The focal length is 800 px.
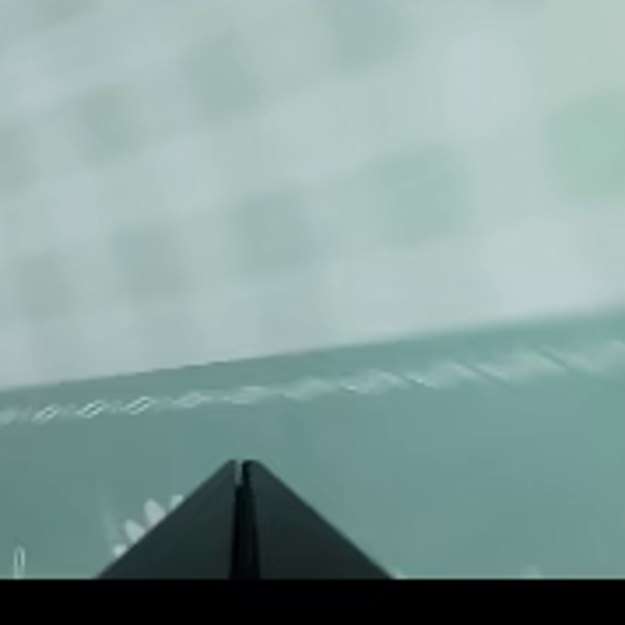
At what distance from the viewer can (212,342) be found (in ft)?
1.432

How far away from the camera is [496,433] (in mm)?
383

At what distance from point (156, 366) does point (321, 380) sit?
0.102 meters

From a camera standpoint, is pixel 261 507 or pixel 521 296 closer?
pixel 261 507

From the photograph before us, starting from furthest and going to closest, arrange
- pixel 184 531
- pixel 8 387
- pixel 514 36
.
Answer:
pixel 8 387 → pixel 514 36 → pixel 184 531

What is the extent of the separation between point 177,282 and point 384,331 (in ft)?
0.394

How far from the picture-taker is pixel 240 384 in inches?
17.06

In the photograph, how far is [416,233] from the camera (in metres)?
0.386

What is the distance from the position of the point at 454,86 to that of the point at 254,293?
141 millimetres

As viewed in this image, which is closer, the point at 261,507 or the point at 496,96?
the point at 261,507

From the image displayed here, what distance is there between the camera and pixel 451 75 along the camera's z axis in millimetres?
370

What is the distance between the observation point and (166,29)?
0.419m

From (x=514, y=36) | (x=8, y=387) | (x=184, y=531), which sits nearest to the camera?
(x=184, y=531)

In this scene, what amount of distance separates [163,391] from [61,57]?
0.198m

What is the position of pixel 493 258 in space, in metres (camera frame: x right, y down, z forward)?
(0.081, -0.024, 0.373)

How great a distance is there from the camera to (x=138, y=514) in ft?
1.553

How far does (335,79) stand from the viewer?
1.279 ft

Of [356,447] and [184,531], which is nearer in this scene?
[184,531]

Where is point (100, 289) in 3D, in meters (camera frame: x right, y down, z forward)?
(-0.124, -0.013, 0.461)

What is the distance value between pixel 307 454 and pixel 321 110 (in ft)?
0.574

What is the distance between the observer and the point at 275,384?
42.5cm

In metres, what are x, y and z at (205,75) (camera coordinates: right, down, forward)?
(-0.055, -0.122, 0.415)

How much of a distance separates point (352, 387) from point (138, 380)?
13.2 cm
